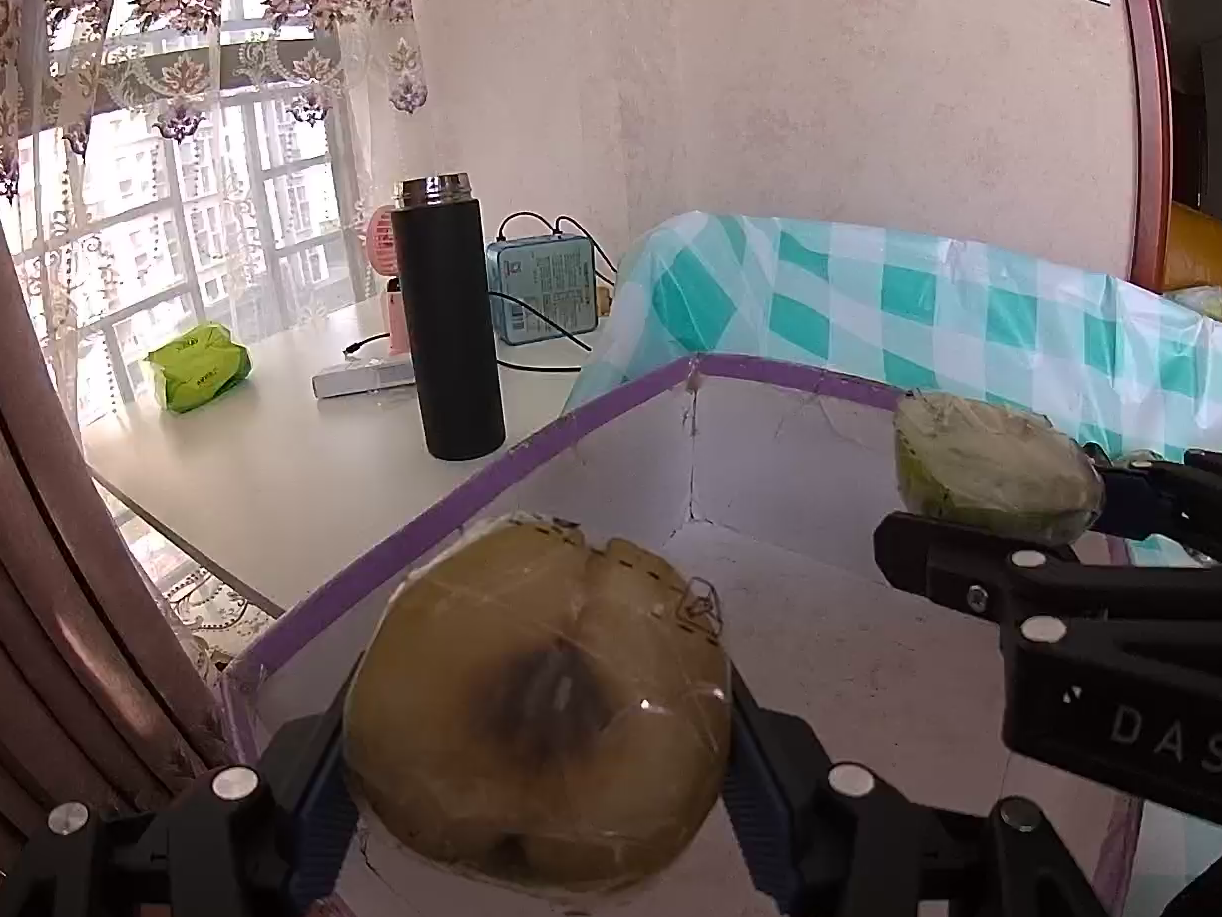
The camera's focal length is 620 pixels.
With the photo rotated by one half turn, is the black flask to the right or left of the green packet at column 197, row 364?
Left.

Which way, leftward or rightward in the camera's view, must the green packet at column 197, row 364 be slid to knock into the black flask?
Rightward.

